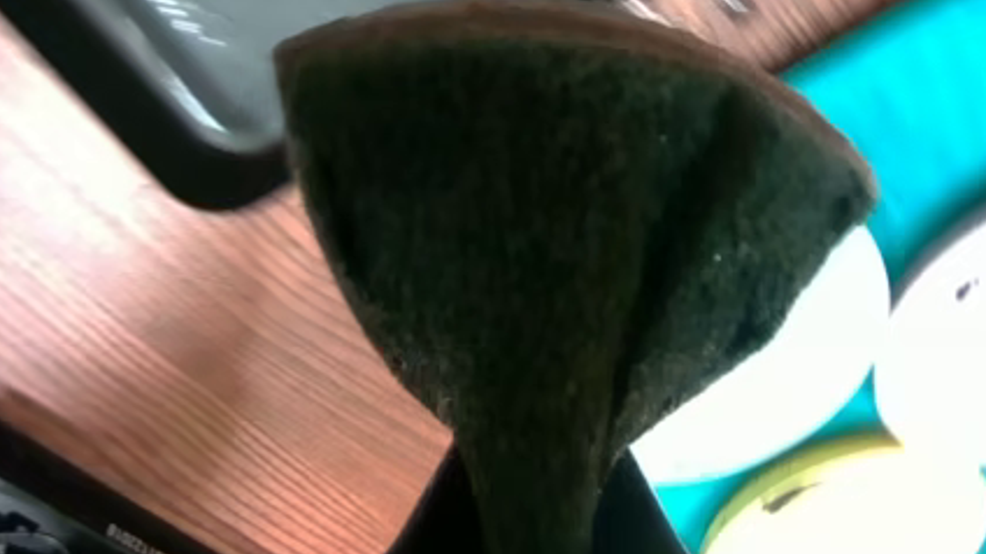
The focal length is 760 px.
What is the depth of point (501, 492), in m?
0.067
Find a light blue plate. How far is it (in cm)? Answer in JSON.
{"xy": [954, 87], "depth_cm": 32.9}
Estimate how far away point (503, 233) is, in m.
0.070
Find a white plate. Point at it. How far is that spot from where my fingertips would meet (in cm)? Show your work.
Where the fingertips would meet: pixel (527, 439), depth: about 9.5 cm
White plate: pixel (782, 392), depth: about 39.4 cm
Forward = object depth - fingertip depth = 39.4 - 9.5 = 29.9 cm
Right of the fingertips: about 13.1 cm
Down from the fingertips: about 8.1 cm
Distance = sqrt(forward^2 + right^2 + down^2) = sqrt(29.9^2 + 13.1^2 + 8.1^2) = 33.6 cm
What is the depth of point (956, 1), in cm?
30.9
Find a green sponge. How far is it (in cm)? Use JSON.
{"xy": [587, 196], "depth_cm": 7.1}
